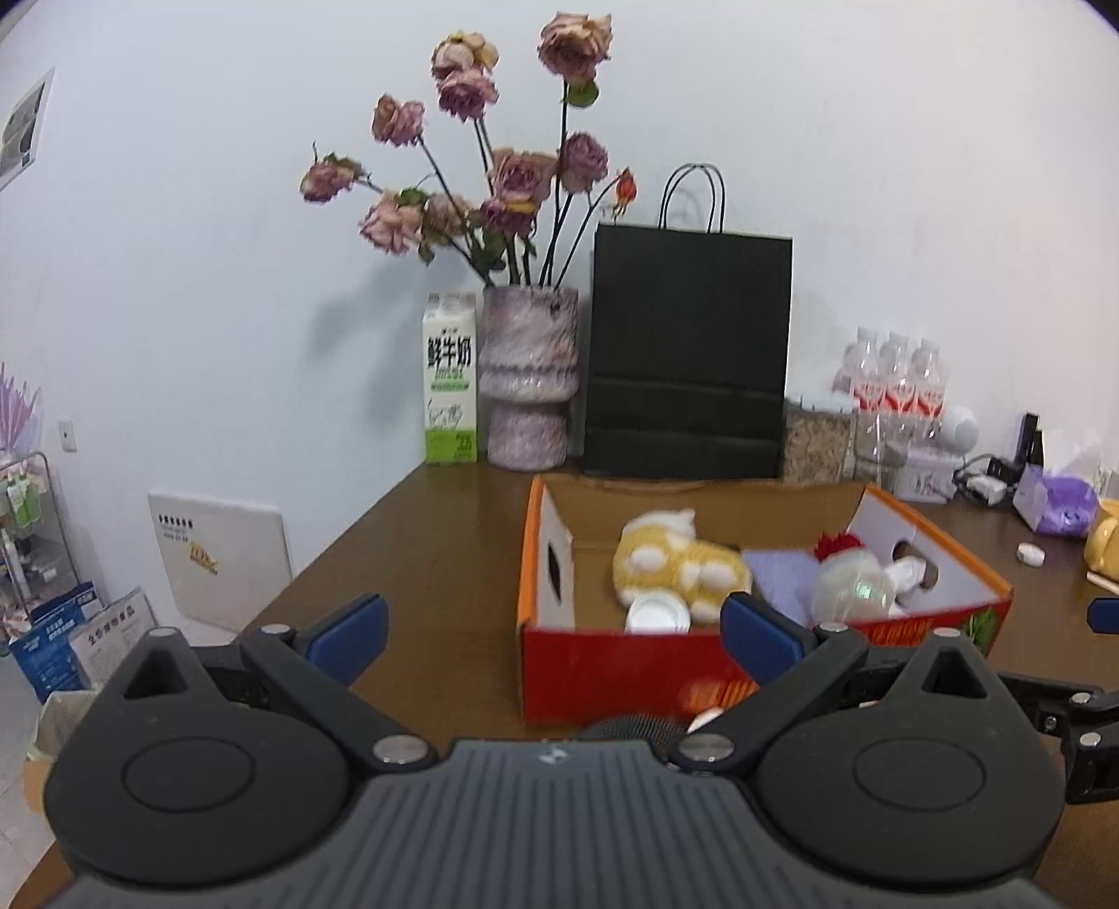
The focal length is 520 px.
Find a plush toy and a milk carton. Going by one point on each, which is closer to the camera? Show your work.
Plush toy: pixel (658, 554), depth: about 35.7 cm
Milk carton: pixel (448, 317), depth: about 66.5 cm
Compare the depths: 35.7 < 66.5
Closer to the camera: plush toy
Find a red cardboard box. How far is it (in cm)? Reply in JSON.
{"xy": [585, 670], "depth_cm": 24.6}
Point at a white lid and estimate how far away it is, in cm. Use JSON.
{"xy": [658, 610], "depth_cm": 32.2}
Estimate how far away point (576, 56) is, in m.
0.378
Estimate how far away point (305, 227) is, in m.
0.742
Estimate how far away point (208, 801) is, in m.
0.040
